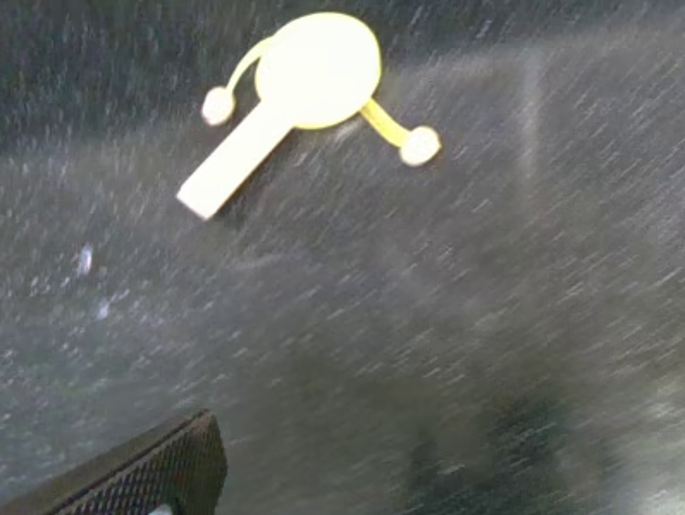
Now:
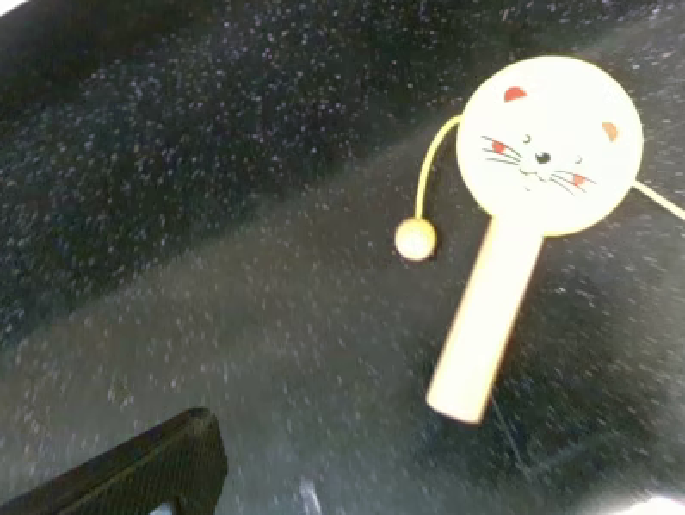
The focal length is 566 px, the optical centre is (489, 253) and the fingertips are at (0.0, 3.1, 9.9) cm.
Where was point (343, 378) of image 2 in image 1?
[142, 183]
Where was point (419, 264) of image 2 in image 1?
[213, 127]
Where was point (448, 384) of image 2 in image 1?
[195, 181]
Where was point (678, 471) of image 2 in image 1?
[336, 281]
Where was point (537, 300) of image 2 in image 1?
[280, 168]
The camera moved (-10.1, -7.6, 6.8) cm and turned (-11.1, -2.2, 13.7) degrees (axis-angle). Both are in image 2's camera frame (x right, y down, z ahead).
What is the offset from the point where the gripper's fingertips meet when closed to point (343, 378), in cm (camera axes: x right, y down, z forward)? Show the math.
In image 1: (142, 183)
Lens distortion: small
With the camera's turn undone = (142, 183) rotated by (11.1, 2.2, -13.7) degrees = (142, 156)
Shift in y = 156 − 378 = -222 px
Pixels from centre = 156 − 253 = -97 px
Depth = (focal length × move down − pixels from centre × move ahead) ÷ shift = (566 × (-7.6) − (-97) × 6.8) ÷ (-222) = (-4301.6 − (-659.6)) ÷ (-222) = -3642 ÷ (-222) = 16.4 cm
Right of the camera = (x − centre x) × depth ÷ focal length = (343 − 489) × 16.4 ÷ 566 = -4.2 cm
Down from the camera = (y − centre y) × depth ÷ focal length = (378 − 253) × 16.4 ÷ 566 = 3.6 cm
From the fingertips = (right, down, depth) − fingertips = (-4.2, 3.6, 16.4) − (0.0, 3.1, 9.9) = (-4.2, 0.5, 6.5) cm
Between the fingers? no
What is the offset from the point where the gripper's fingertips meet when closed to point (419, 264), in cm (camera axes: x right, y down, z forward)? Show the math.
In image 1: (213, 127)
Lens distortion: small
With the camera's turn undone = (213, 127) rotated by (11.1, 2.2, -13.7) degrees = (190, 81)
Shift in x = 190 − 419 = -229 px
Pixels from centre = 190 − 489 = -299 px
Depth = (focal length × move right − pixels from centre × move ahead) ÷ shift = (566 × (-10.1) − (-299) × 6.8) ÷ (-229) = (-5716.6 − (-2033.2)) ÷ (-229) = -3683.4 ÷ (-229) = 16.1 cm
Right of the camera = (x − centre x) × depth ÷ focal length = (419 − 489) × 16.1 ÷ 566 = -2.0 cm
Down from the camera = (y − centre y) × depth ÷ focal length = (264 − 253) × 16.1 ÷ 566 = 0.3 cm
From the fingertips = (right, down, depth) − fingertips = (-2.0, 0.3, 16.1) − (0.0, 3.1, 9.9) = (-2.0, -2.8, 6.2) cm
Between the fingers? no
